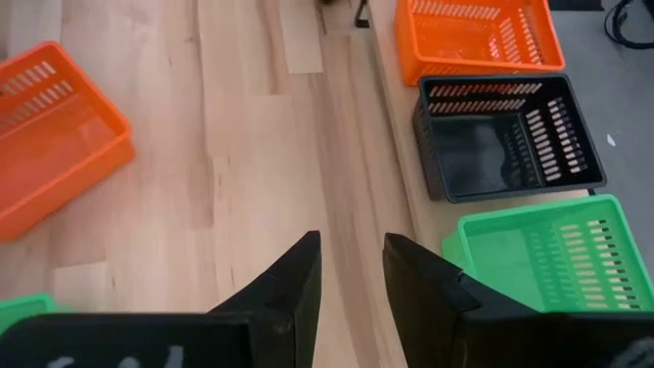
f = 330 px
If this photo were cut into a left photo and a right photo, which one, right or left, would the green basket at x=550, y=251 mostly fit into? right
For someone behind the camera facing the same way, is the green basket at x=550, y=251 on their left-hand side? no
